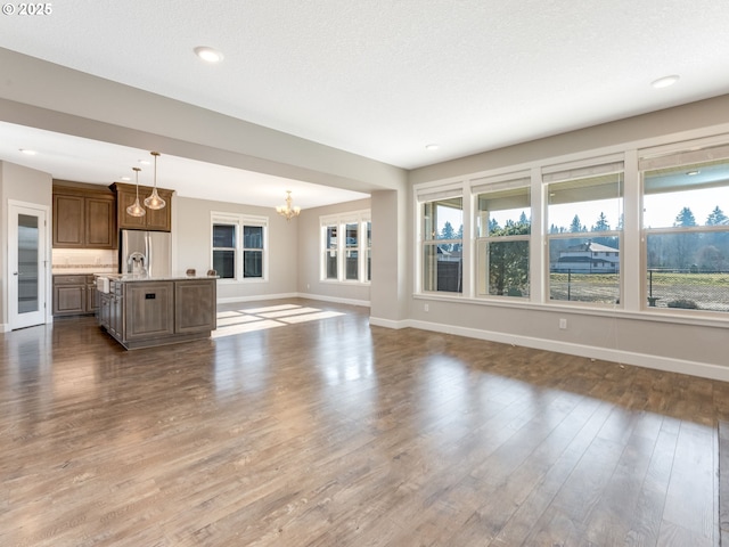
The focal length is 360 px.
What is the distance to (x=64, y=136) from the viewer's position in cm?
462

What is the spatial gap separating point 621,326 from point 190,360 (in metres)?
5.04

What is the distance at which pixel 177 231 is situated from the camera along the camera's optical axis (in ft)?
29.3

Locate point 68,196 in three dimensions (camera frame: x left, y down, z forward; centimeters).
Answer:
(591, -154, 724)

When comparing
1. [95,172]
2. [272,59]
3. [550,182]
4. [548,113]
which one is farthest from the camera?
[95,172]

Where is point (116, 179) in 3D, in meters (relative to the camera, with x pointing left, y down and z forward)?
(4.90, -1.86, 7.16)

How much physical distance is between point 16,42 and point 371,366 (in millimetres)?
4037

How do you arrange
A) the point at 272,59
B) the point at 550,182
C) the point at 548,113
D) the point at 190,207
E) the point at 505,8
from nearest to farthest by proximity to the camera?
the point at 505,8 < the point at 272,59 < the point at 548,113 < the point at 550,182 < the point at 190,207

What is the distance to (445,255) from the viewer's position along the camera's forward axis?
604 cm

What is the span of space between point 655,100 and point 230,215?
9.11m

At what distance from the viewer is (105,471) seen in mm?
2010

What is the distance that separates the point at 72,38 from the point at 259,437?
3130mm

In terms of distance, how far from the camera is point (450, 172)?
18.9 feet

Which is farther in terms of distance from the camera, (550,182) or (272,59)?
(550,182)

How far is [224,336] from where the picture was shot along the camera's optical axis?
5.62m

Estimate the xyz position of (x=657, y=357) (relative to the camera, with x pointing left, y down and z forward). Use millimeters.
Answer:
(-3187, 910, 3938)

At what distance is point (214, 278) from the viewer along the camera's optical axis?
5574mm

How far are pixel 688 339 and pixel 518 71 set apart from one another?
3.23 metres

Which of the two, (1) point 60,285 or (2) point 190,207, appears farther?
(2) point 190,207

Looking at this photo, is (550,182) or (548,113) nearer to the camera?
(548,113)

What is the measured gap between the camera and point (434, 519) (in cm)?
165

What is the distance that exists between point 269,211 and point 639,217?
29.3ft

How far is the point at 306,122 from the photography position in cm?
415
